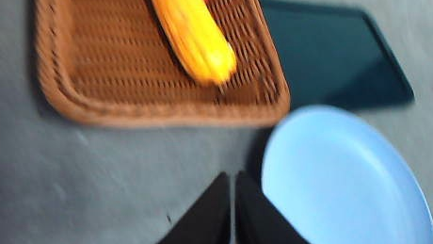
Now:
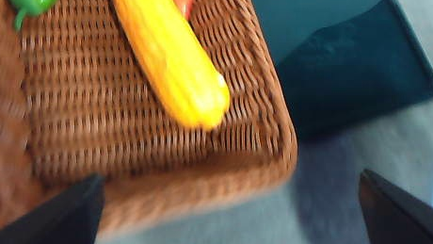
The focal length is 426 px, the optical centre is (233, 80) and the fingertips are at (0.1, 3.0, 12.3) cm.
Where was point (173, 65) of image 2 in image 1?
[192, 27]
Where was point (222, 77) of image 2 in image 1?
[230, 47]
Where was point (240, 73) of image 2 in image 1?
[245, 46]
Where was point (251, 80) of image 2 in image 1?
[254, 51]
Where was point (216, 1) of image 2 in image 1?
out of view
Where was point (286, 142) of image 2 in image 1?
[281, 96]
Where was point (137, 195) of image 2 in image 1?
[161, 102]
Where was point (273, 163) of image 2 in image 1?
[269, 105]
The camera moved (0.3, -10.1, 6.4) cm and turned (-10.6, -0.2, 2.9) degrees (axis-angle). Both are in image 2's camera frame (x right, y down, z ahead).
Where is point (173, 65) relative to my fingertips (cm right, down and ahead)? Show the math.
In image 1: (192, 27)
Lens distortion: small
With the camera's turn undone = (192, 27) rotated by (10.6, 0.2, -2.9) degrees = (187, -54)
Disparity in y = -54 − 65 = -119 px
Pixels from centre = -54 − 80 = -134 px
Depth = (focal length × move down − pixels from centre × move ahead) / disparity = (426 × (-10.1) − (-134) × 6.4) / (-119) = (-4302.6 − (-857.6)) / (-119) = -3445 / (-119) = 28.9 cm
Right of the camera = (x − centre x) × depth / focal length = (173 − 233) × 28.9 / 426 = -4.1 cm
Down from the camera = (y − centre y) × depth / focal length = (65 − 80) × 28.9 / 426 = -1.0 cm
Offset = (right, down, depth) − fingertips = (-4.1, -1.0, 28.9) − (0.1, 3.0, 12.3) = (-4.2, -4.0, 16.6) cm
Would the fingertips close on that exact spot? no
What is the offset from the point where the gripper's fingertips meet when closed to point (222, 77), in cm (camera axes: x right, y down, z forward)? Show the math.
In image 1: (230, 47)
Lens distortion: small
With the camera's turn undone = (230, 47) rotated by (10.6, 0.2, -2.9) degrees = (228, -34)
Disparity in y = -34 − 77 = -111 px
Pixels from centre = -34 − 80 = -114 px
Depth = (focal length × move down − pixels from centre × move ahead) / disparity = (426 × (-10.1) − (-114) × 6.4) / (-111) = (-4302.6 − (-729.6)) / (-111) = -3573 / (-111) = 32.2 cm
Right of the camera = (x − centre x) × depth / focal length = (222 − 233) × 32.2 / 426 = -0.8 cm
Down from the camera = (y − centre y) × depth / focal length = (77 − 80) × 32.2 / 426 = -0.2 cm
Offset = (right, down, depth) − fingertips = (-0.8, -0.2, 32.2) − (0.1, 3.0, 12.3) = (-0.9, -3.2, 19.9) cm
Would the fingertips close on that exact spot? no
